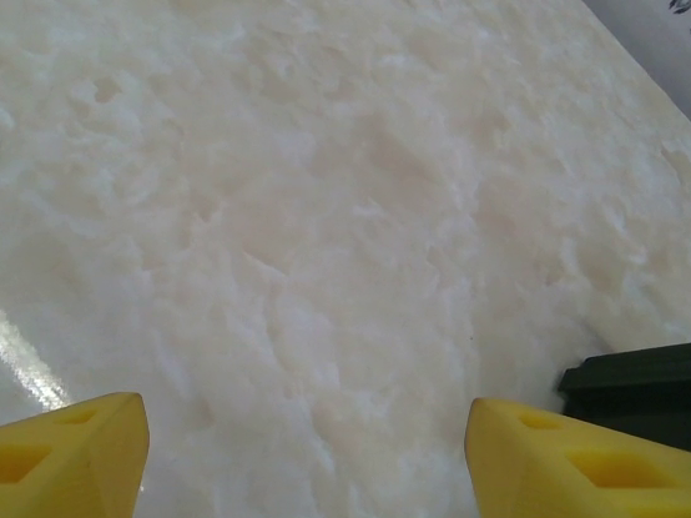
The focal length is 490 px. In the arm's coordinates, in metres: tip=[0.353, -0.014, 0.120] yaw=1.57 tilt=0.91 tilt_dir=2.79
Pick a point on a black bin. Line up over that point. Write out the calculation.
Black bin: pixel (642, 391)
Where the gripper would land: (192, 427)
Error right in the image ≈ 0.182 m
Error up in the image ≈ 0.016 m
Image right, in the arm's axes = (cos(yaw), sin(yaw)) = (cos(1.57), sin(1.57)) = (0.001, 1.000)
Image up, in the arm's axes = (-sin(yaw), cos(yaw)) = (-1.000, 0.001)
Move = error right × image right + error up × image up = 0.182 × (0.001, 1.000) + 0.016 × (-1.000, 0.001) = (-0.016, 0.182) m
Goal = tip + move = (0.353, -0.014) + (-0.016, 0.182) = (0.337, 0.168) m
Distance to move = √((-0.016)² + 0.182²) = 0.183 m
Lined up before the move (within 0.02 m)? 0.183 ≥ 0.02, so no
